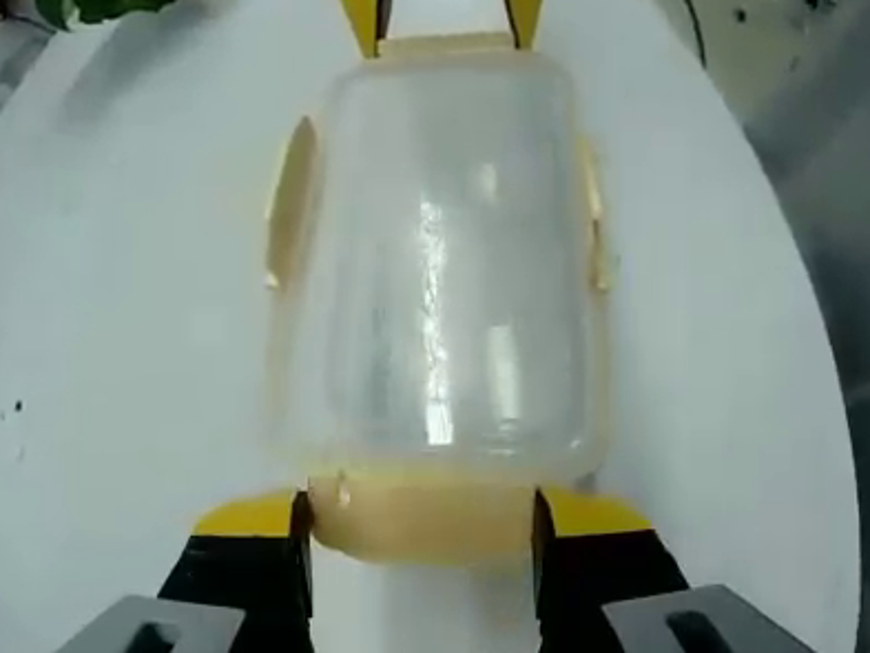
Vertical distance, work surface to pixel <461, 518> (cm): 9.7
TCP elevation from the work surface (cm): 9.6
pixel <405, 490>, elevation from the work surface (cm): 10.0
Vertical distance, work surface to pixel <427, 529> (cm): 9.7
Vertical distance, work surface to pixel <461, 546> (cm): 9.4
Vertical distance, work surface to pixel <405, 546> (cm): 9.5
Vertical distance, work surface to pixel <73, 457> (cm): 0.0
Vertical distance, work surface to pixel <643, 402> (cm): 0.0
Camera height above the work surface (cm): 22.6
